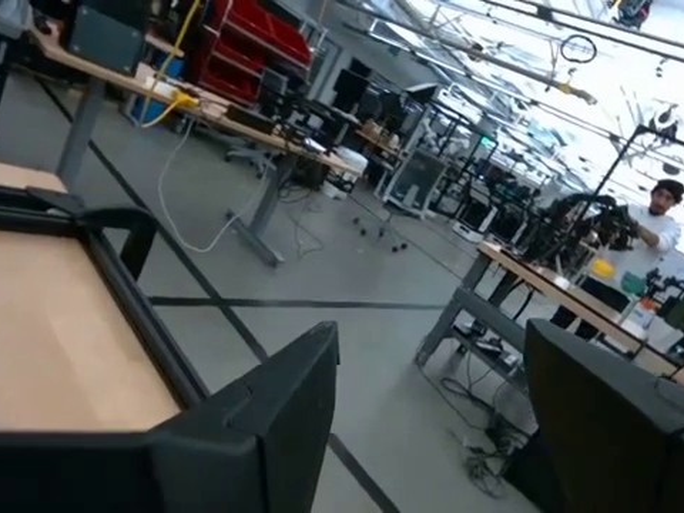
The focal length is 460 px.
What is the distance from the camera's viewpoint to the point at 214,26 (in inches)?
171.70

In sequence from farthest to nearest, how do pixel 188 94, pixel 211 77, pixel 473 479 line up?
1. pixel 211 77
2. pixel 188 94
3. pixel 473 479

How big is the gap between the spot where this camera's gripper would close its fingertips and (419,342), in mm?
3094

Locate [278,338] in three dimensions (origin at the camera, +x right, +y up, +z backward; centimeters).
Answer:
(-31.8, -42.3, -239.8)

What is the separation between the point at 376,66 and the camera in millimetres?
5394

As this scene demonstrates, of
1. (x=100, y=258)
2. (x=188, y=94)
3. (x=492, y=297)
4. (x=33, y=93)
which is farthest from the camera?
(x=33, y=93)

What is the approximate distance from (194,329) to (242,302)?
0.448 meters

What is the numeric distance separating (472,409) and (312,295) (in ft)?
3.988

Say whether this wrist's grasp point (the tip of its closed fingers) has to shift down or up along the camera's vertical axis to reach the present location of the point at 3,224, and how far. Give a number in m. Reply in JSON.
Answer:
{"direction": "up", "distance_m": 0.054}

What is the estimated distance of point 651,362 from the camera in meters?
1.949

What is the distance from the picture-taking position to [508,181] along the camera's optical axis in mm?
4902

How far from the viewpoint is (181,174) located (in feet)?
13.334

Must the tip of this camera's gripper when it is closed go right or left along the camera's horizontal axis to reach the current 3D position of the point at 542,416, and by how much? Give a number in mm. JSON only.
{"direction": "right", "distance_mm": 20}

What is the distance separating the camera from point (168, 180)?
3769mm

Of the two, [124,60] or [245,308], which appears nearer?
[124,60]

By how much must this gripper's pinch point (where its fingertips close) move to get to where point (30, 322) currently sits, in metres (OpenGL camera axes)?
(-0.296, -0.040, -0.325)

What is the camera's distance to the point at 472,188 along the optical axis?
5.128 meters

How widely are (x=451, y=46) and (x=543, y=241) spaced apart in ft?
10.860

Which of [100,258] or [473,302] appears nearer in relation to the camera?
[100,258]

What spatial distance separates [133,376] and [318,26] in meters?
5.422

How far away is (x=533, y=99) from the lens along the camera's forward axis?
187.26 inches

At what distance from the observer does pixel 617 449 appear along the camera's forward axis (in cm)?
6.5

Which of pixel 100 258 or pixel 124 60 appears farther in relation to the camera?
pixel 124 60

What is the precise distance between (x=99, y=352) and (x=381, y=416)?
1.884 m

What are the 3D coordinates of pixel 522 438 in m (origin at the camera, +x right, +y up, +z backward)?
(0.984, -0.992, -2.400)

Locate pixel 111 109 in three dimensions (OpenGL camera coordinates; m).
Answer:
(-2.313, 1.492, -4.866)

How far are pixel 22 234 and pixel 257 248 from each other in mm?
2705
